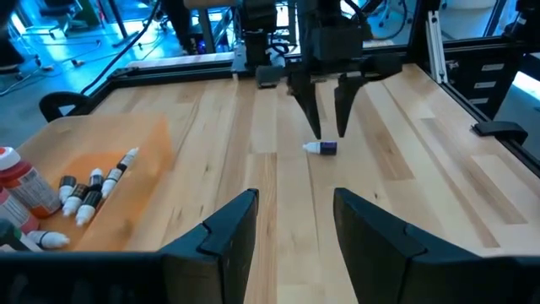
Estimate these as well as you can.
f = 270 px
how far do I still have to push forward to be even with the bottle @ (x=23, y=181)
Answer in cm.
18.9
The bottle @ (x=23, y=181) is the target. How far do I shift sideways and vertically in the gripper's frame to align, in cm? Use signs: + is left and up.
30.1, -8.1
